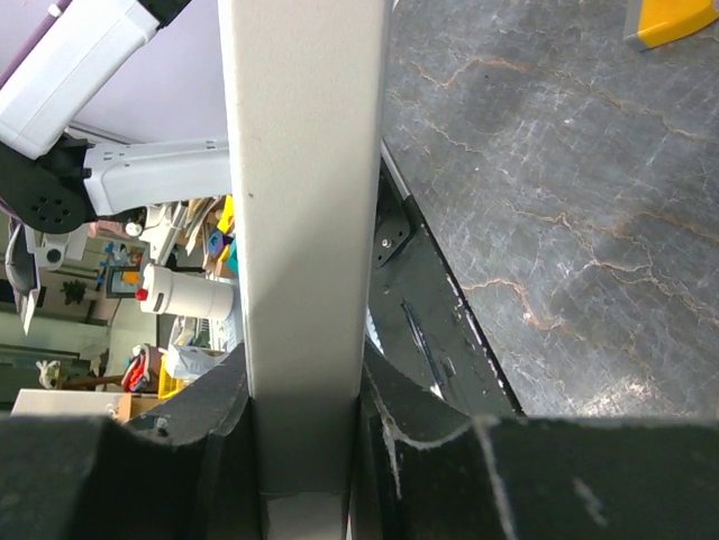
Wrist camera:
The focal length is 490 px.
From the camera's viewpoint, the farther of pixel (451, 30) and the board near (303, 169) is pixel (451, 30).
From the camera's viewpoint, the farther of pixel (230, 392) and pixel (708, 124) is pixel (708, 124).
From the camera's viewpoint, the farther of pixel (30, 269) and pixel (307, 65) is pixel (30, 269).
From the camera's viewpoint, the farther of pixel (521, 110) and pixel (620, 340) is pixel (521, 110).
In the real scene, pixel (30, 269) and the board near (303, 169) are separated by 713 millimetres, point to point.
